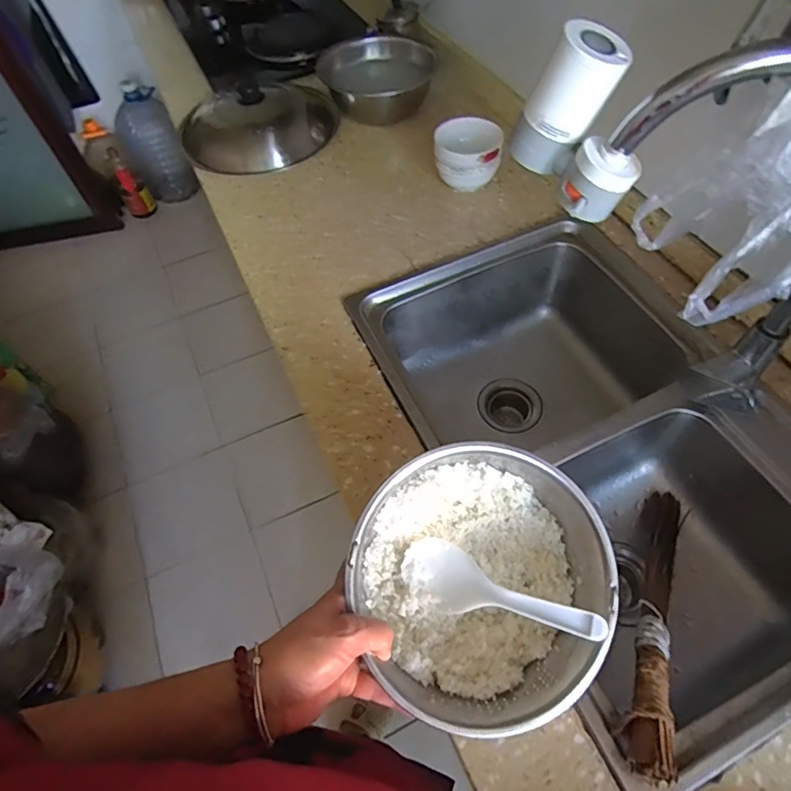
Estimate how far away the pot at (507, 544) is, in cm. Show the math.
Edge pixels: (482, 442), (482, 739)
Physical size ≈ 25.2 cm
Size in pixels = 739 − 442 = 297 px
Focal length ≈ 510 px
Distance = focal length × physical size ÷ size in pixels = 510 × 25.2 ÷ 297 = 43.3 cm
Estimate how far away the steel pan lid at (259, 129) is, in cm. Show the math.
Edge pixels: (182, 145), (338, 113)
Physical size ≈ 33.4 cm
Size in pixels = √((338 − 182)² + (145 − 113)²) = 159 px
Distance = focal length × physical size ÷ size in pixels = 510 × 33.4 ÷ 159 = 107.1 cm
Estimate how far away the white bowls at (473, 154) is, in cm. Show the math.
Edge pixels: (468, 116), (468, 192)
Physical size ≈ 13.6 cm
Size in pixels = 192 − 116 = 76 px
Distance = focal length × physical size ÷ size in pixels = 510 × 13.6 ÷ 76 = 91.3 cm
